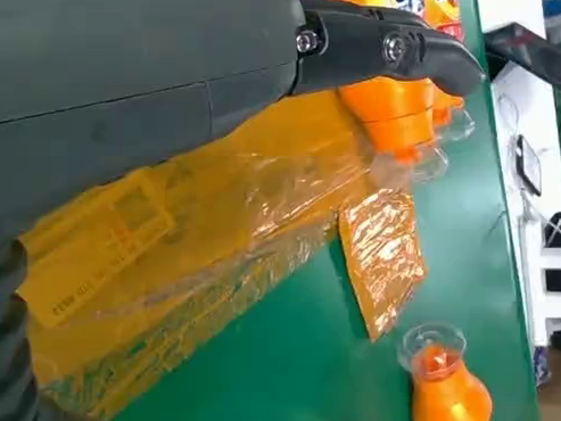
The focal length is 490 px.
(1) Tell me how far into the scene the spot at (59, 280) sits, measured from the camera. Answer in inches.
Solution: About 9.0 inches.
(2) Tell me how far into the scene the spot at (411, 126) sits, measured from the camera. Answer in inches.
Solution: About 14.5 inches.
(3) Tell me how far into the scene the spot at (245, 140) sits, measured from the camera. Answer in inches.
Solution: About 12.3 inches.
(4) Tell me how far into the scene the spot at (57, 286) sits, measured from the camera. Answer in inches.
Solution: About 9.0 inches.
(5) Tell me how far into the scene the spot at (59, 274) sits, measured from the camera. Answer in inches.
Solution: About 9.0 inches.
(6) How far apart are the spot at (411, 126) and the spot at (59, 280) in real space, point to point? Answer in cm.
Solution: I get 25.8 centimetres.
